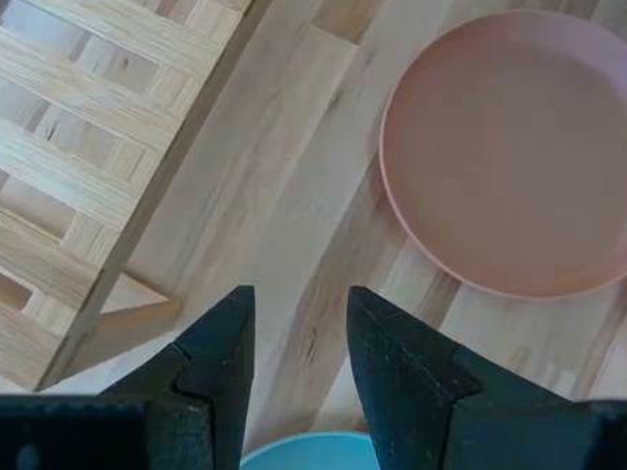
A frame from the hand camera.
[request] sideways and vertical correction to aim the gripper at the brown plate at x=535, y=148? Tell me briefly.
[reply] Roughly 17.1 centimetres to the right and 0.3 centimetres up.
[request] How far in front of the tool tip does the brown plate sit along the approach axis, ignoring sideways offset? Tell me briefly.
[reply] Approx. 20.8 centimetres.
